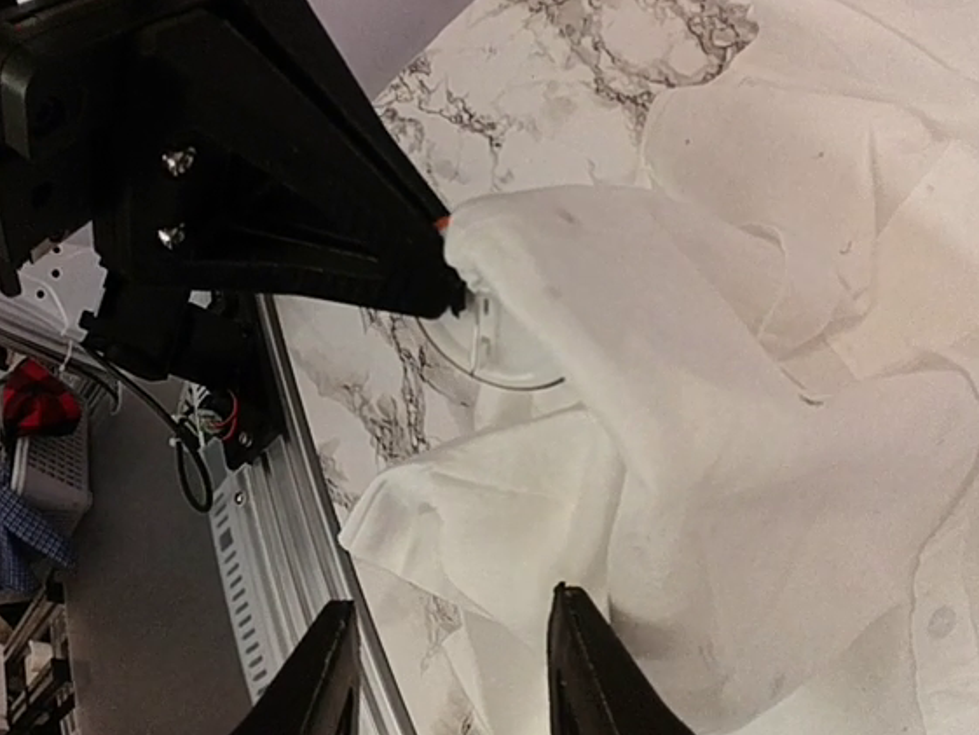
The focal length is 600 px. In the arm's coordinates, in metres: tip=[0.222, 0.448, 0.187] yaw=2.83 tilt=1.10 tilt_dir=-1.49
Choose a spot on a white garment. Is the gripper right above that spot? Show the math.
White garment: pixel (777, 325)
Going straight down, the gripper lands at: (701, 607)
Gap right in the picture ~ 0.059 m
Gap up in the picture ~ 0.082 m
Picture right, in the arm's axes = (cos(yaw), sin(yaw)) = (cos(2.83), sin(2.83)) = (-0.952, 0.307)
Picture up, in the arm's axes = (-sin(yaw), cos(yaw)) = (-0.307, -0.952)
Move = gap right * picture right + gap up * picture up = 0.059 * (-0.952, 0.307) + 0.082 * (-0.307, -0.952) = (-0.081, -0.060) m
Target = tip + move = (0.222, 0.448) + (-0.081, -0.060) = (0.141, 0.388) m
Distance to move = sqrt((-0.081)**2 + (-0.060)**2) = 0.101 m
Lined up (within 0.02 m)? 0.101 >= 0.02, so no
